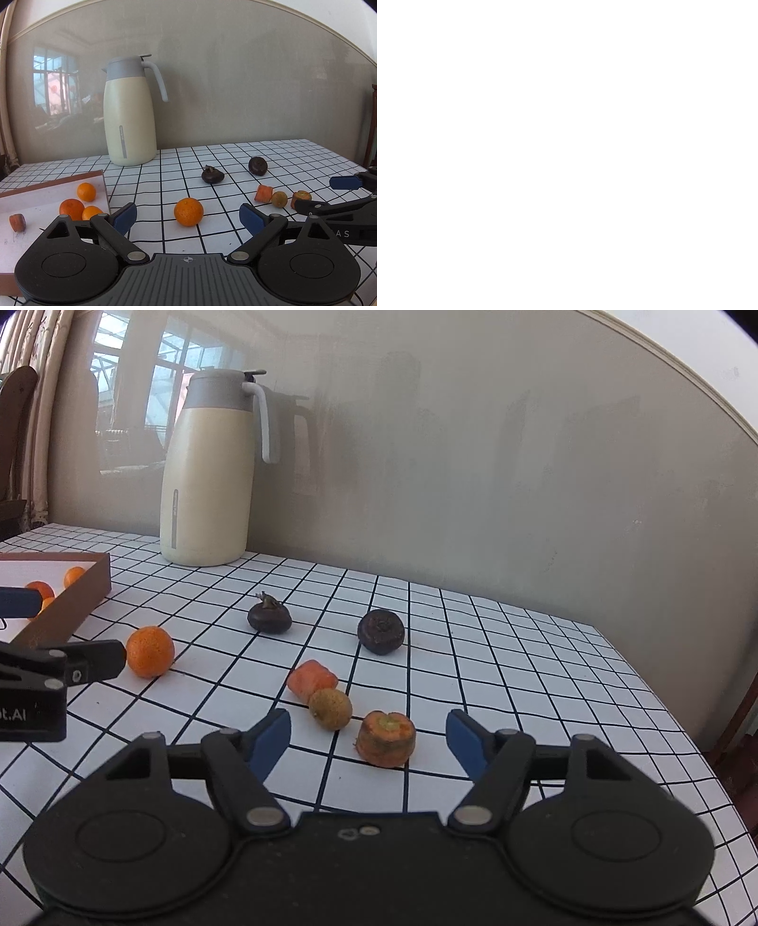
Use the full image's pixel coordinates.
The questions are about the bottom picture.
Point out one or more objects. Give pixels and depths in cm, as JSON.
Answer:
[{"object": "carrot chunk", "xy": [386, 738], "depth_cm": 19.8}]

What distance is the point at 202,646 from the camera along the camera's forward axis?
28.2cm

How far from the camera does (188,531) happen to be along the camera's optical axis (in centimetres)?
40.6

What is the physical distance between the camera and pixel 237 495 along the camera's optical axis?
42.4 centimetres

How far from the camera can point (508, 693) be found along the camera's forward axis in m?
0.305

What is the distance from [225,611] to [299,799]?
0.770ft

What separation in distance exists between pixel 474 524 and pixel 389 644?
0.970 feet

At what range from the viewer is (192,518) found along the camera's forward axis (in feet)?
1.311

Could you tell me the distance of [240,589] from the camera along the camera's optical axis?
0.396 metres

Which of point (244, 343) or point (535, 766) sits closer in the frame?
point (535, 766)

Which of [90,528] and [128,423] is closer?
[128,423]

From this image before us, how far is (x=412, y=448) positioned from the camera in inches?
18.52

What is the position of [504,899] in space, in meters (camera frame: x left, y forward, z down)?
(-0.019, 0.037, 0.038)

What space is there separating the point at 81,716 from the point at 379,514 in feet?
1.530

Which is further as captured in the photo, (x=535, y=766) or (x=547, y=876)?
(x=535, y=766)

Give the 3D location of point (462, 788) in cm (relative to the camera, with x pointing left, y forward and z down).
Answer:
(-5.7, 19.8, 9.7)

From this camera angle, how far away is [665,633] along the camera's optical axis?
0.532 metres

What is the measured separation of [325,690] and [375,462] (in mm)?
393
